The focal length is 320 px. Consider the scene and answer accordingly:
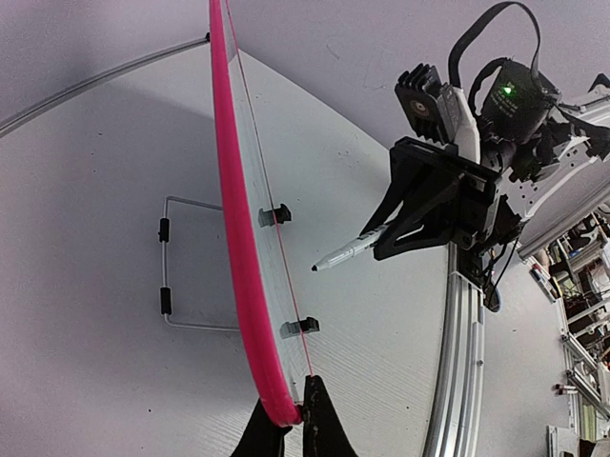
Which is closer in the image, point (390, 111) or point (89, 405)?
point (89, 405)

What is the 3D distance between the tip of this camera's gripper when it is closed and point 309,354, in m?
0.277

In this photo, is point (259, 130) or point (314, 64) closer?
point (259, 130)

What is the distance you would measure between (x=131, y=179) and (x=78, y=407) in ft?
0.893

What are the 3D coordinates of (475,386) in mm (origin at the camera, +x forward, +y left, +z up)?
(420, -285, -261)

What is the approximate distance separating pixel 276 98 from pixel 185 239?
0.400 m

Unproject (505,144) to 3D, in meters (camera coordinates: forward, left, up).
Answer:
(0.250, -0.192, 0.072)

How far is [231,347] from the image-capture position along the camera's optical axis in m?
0.317

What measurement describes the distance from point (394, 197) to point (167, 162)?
0.310 m

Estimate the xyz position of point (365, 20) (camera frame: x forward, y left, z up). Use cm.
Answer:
(60.2, -14.9, 44.1)

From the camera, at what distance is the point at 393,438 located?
329 mm

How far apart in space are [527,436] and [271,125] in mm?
773

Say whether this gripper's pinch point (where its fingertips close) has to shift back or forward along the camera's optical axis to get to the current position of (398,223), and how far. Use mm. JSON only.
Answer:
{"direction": "forward", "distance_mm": 128}

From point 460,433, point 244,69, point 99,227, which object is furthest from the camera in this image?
point 244,69

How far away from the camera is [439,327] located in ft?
1.573

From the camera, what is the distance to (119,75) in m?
0.473

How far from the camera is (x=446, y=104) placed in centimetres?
18.5

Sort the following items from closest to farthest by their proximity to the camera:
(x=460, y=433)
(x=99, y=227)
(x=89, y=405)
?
(x=89, y=405), (x=99, y=227), (x=460, y=433)

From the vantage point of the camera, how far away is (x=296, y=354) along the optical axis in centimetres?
34.6

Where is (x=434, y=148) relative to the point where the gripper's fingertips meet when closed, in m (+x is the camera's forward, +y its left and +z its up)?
(0.156, -0.114, 0.114)

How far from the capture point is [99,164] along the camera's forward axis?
1.180ft

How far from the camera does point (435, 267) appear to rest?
1.855 ft

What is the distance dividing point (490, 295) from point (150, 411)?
634mm

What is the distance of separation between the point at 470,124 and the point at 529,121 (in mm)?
74

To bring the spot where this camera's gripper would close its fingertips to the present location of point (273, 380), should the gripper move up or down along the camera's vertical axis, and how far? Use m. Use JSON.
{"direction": "up", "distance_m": 0.021}

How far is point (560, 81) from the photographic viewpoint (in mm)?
501

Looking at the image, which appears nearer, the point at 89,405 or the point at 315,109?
the point at 89,405
